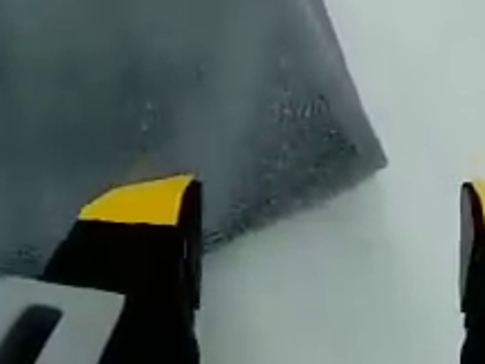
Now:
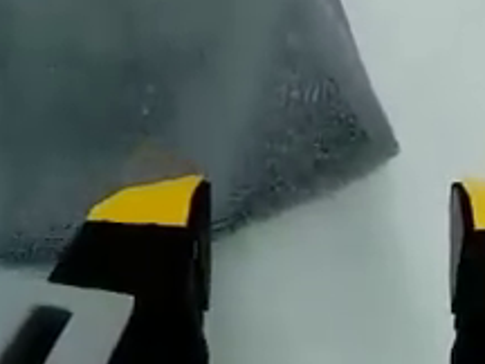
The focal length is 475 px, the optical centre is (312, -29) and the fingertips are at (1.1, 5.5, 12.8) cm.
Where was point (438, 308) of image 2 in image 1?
[444, 309]
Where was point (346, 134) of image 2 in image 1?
[336, 149]
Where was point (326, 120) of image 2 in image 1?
[318, 136]
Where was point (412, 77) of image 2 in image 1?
[400, 86]
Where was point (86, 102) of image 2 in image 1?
[84, 118]
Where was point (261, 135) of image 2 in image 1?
[257, 151]
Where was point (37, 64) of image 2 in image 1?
[33, 78]
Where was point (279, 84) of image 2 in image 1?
[272, 101]
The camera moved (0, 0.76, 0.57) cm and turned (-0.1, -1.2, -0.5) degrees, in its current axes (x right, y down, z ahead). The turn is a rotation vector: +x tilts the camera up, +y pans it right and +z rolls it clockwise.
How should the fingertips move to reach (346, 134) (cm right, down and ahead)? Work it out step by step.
In image 1: (336, 149)
Lens distortion: small
Without the rotation = (336, 149) rotated by (0.1, 1.2, 0.5) degrees = (344, 149)
Disparity in y = 149 - 134 = 15 px
Pixels from centre = 149 - (-29) = 178 px
Depth = (focal length × move down - pixels from centre × move ahead) / disparity = (475 × 0.76 - 178 × 0.57) / 15 = (361 - 101.46) / 15 = 259.54 / 15 = 17.3 cm
Right of the camera ≈ 1.3 cm
Down from the camera ≈ 6.2 cm
Offset = (right, down, depth) - fingertips = (1.3, 6.2, 17.3) - (1.1, 5.5, 12.8) = (0.2, 0.7, 4.5) cm
Would the fingertips close on that exact spot? no
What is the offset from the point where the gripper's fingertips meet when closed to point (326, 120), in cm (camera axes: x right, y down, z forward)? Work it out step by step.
In image 1: (318, 136)
Lens distortion: too large to triangulate
Depth by eye ≈ 17.5 cm
Right of the camera ≈ 0.5 cm
Down from the camera ≈ 5.7 cm
Offset = (right, down, depth) - fingertips = (0.5, 5.7, 17.5) - (1.1, 5.5, 12.8) = (-0.6, 0.2, 4.7) cm
Would the fingertips close on that exact spot? no
